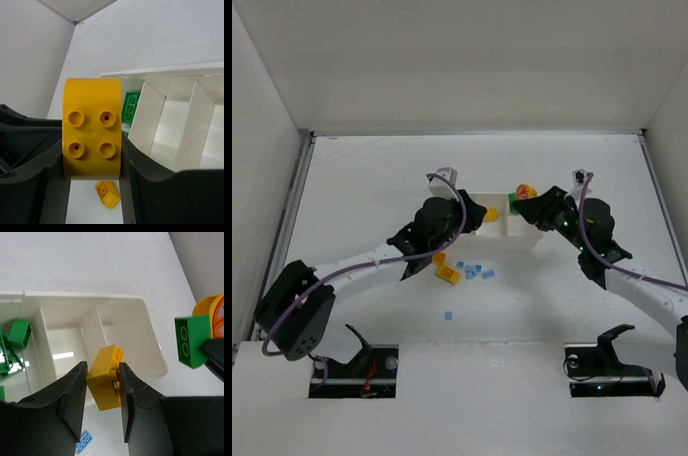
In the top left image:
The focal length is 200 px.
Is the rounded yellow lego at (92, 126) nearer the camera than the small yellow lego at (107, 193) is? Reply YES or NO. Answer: YES.
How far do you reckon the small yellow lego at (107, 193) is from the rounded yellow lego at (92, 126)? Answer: ~29.3 cm
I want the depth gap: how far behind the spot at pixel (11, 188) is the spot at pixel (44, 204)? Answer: It's 2.4 cm deeper.
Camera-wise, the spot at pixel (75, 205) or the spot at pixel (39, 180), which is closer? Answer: The spot at pixel (39, 180) is closest.
